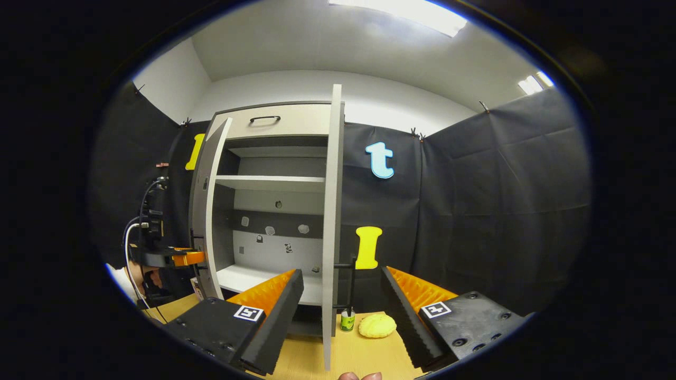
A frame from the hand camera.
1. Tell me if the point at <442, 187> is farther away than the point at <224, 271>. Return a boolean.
True
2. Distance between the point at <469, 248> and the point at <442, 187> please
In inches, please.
They're about 19 inches apart.
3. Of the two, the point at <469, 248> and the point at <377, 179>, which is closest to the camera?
Should be the point at <469, 248>.
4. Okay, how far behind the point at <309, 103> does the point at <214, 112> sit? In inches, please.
About 26 inches further away.
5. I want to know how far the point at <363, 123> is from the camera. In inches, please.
Around 48 inches.
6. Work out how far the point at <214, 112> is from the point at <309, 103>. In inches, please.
roughly 59 inches
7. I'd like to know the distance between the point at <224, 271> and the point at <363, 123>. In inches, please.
Roughly 56 inches in a straight line.
